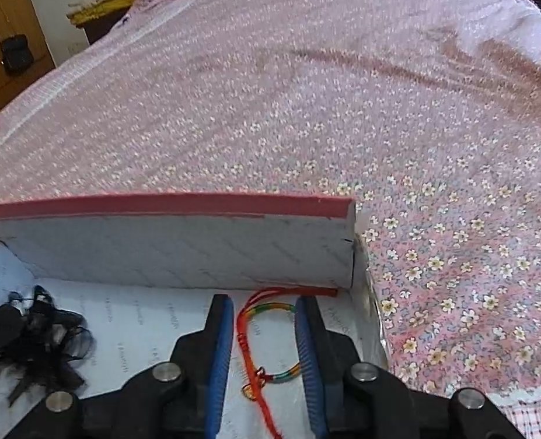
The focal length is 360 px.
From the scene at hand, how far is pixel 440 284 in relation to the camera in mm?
204

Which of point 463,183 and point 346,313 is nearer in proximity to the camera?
point 346,313

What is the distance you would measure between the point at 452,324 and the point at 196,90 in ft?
1.425

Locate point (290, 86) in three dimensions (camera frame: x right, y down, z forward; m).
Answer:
(0.026, -0.165, 0.423)

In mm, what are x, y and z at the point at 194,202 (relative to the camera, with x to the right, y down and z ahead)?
(-36, -8, 170)

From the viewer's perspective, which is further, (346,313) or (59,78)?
(59,78)

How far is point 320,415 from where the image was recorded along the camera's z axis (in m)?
0.072

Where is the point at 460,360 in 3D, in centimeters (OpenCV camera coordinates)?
(10.4, 7.7, 16.5)

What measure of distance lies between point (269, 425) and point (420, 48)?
0.556 meters

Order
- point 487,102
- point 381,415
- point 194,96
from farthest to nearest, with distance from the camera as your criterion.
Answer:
point 194,96 > point 487,102 > point 381,415

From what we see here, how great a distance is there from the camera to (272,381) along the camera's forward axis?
0.179 m

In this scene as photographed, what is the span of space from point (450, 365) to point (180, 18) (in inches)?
44.41

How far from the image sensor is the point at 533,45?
1.574 ft

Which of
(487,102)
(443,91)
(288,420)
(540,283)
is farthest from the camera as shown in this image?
(443,91)

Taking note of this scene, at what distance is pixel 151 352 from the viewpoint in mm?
203

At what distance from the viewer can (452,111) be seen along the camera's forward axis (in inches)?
13.72

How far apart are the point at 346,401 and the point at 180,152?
0.331 meters

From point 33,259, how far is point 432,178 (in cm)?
33.4

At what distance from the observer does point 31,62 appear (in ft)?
5.786

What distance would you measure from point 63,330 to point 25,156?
0.376 meters

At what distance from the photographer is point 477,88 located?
379mm

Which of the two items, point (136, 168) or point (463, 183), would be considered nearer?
point (463, 183)

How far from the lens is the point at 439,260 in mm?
217
